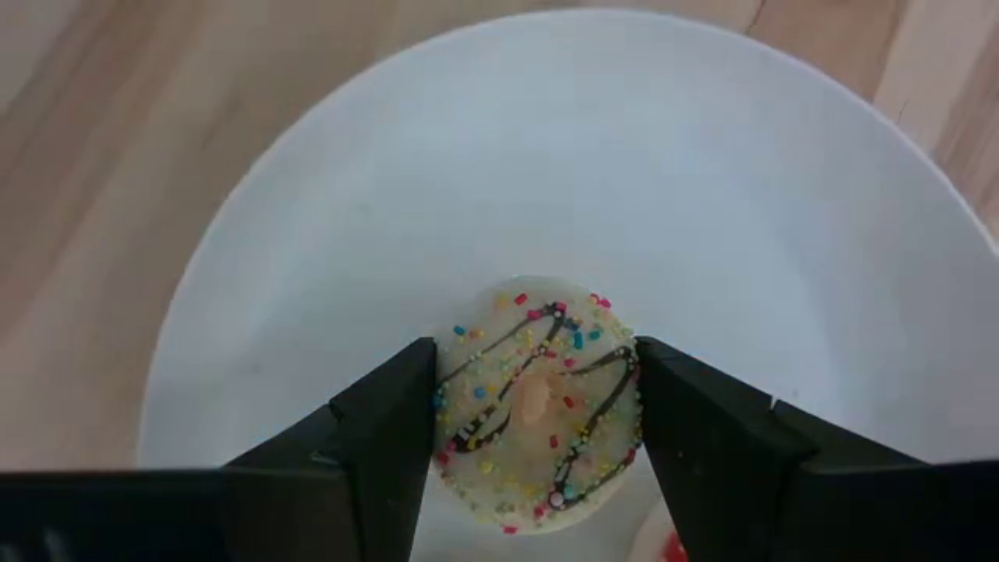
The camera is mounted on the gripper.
Is the width of the sprinkled cream donut at (536, 398) above 2cm? Answer yes or no.
=> yes
Nearer to camera: the white plate at (609, 149), or the sprinkled cream donut at (536, 398)?
=> sprinkled cream donut
